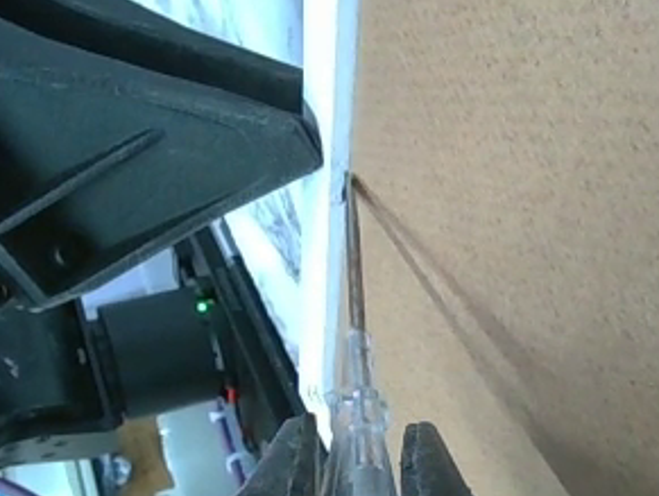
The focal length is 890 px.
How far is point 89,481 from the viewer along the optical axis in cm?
236.8

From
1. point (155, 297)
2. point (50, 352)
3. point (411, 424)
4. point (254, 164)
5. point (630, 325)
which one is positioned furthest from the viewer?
point (155, 297)

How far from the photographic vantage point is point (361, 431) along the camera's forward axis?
0.13 meters

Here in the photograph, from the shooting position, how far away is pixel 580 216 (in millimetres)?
118

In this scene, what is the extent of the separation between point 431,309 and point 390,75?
0.149 feet

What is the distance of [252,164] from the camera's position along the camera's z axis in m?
0.21

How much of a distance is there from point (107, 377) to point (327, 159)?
0.27m

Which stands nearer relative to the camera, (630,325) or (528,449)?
(630,325)

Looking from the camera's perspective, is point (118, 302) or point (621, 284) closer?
point (621, 284)

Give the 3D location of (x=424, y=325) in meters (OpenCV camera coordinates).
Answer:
(0.019, 0.016, 0.178)

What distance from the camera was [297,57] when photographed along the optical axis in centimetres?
28.8

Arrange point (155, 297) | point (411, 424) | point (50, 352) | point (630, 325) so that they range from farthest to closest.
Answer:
point (155, 297) → point (50, 352) → point (411, 424) → point (630, 325)

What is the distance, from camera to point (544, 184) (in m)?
0.13

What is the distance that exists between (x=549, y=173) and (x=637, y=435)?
0.04 m

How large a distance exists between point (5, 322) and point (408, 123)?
30.6cm

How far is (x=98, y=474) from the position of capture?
2.40 meters

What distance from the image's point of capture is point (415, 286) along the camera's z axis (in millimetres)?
180

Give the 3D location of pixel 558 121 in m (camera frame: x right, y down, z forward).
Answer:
(0.031, -0.017, 0.120)

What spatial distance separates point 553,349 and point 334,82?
0.08 meters

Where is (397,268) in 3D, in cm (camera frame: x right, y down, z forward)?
(1.4, 0.4, 18.6)

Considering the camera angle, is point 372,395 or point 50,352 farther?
point 50,352

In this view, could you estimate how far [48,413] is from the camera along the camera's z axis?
41.1cm

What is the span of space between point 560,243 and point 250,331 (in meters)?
0.31
